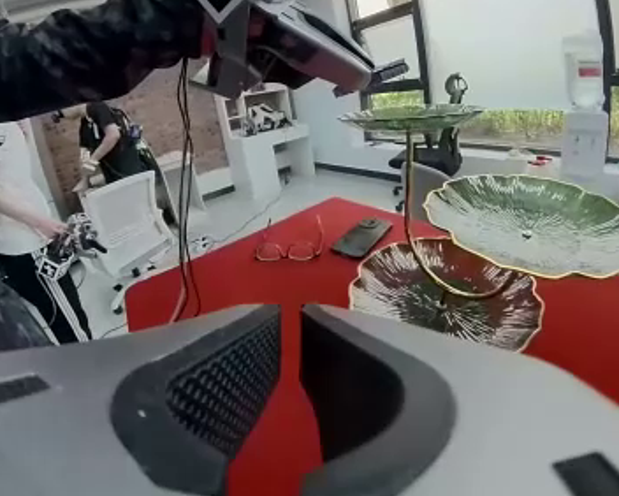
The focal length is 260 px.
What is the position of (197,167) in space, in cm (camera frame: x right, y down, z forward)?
(-146.3, -99.5, 317.0)

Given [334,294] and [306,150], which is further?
[306,150]

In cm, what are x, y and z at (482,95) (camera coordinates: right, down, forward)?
(173.9, -136.9, 206.3)

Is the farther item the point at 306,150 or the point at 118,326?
the point at 306,150

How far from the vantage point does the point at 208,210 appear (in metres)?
3.050

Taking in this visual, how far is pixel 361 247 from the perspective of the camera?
1.746ft

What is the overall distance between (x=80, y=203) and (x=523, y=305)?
366.4 cm

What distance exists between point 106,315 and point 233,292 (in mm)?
1714

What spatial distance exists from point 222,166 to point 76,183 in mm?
1856

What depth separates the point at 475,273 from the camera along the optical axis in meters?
0.385

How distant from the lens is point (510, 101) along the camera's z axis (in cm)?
190.6

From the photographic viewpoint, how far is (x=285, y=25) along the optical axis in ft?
0.521

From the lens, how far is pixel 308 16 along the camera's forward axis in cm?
19.2

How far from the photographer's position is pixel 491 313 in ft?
1.060

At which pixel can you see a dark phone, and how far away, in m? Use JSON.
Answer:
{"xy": [359, 241], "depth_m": 0.549}

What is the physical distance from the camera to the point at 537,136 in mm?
1908

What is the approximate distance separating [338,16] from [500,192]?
3.461 m
